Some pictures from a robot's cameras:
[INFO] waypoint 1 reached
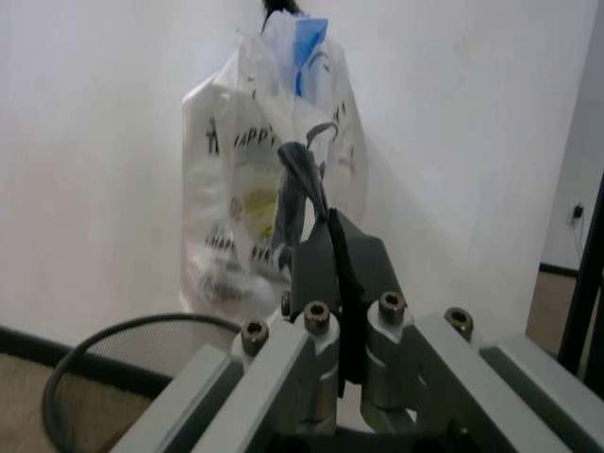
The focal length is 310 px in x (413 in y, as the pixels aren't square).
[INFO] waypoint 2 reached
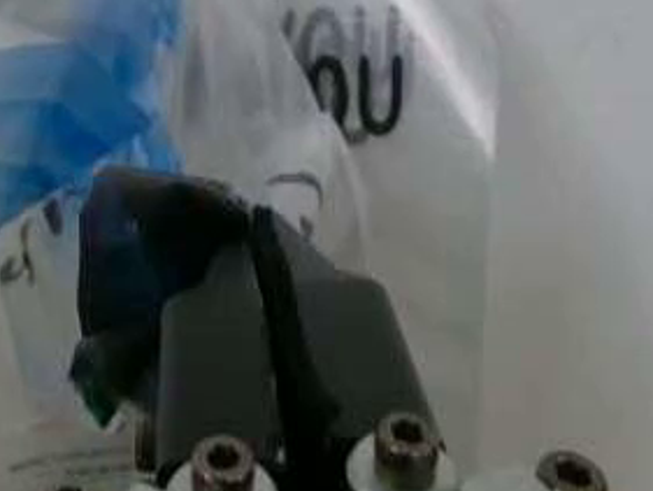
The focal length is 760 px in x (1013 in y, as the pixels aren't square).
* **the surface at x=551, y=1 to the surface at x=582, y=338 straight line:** 144 mm.
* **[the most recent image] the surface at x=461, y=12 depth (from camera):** 389 mm.
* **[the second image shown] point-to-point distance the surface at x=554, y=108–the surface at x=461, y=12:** 87 mm.
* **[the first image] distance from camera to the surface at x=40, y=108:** 641 mm.
